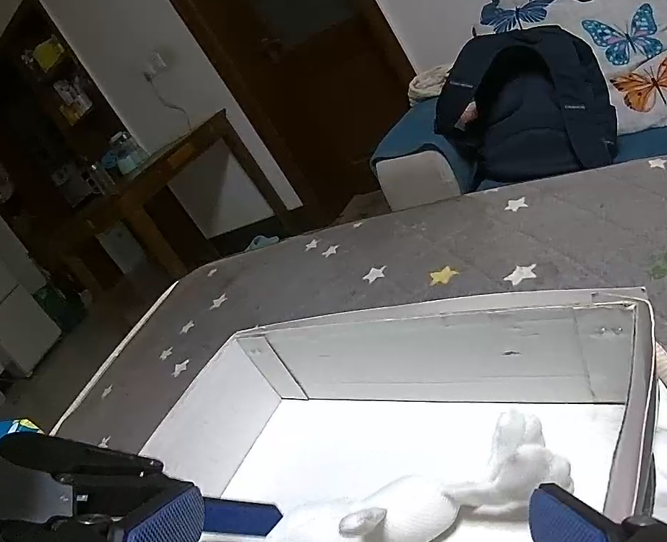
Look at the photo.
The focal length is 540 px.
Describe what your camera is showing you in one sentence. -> My gripper is over an open white box holding a soft white toy, set on a grey printed surface in a room with a backpack on a blue seat behind it.
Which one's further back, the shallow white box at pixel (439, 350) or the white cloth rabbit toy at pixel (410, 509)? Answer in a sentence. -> Between the shallow white box at pixel (439, 350) and the white cloth rabbit toy at pixel (410, 509), the greater distance from the camera belongs to the shallow white box.
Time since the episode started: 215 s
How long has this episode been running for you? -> The episode has been running for 215 s.
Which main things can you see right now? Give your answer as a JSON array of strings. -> ["open white box", "white plush toy", "dark backpack", "blue seat", "butterfly cushion", "wooden table", "door", "gripper fingers"]
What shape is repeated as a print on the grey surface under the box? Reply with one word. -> Stars
